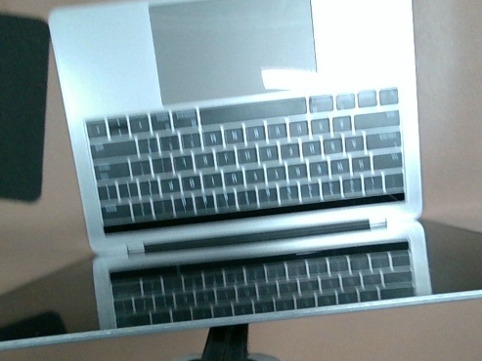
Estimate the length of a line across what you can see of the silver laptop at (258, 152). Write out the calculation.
Physical size ≈ 30.3 cm
Endpoints: (77, 173), (417, 134)
Size in pixels = √((417 - 77)² + (173 - 134)²) = 342 px
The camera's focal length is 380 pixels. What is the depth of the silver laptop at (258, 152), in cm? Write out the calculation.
Depth = focal length × physical size / size in pixels = 380 × 30.3 / 342 = 33.7 cm
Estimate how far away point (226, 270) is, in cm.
34.6
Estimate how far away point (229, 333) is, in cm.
14.4
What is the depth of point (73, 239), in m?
0.348
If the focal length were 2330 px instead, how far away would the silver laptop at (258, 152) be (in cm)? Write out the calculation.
Depth = focal length × physical size / size in pixels = 2330 × 30.3 / 342 = 206.4 cm
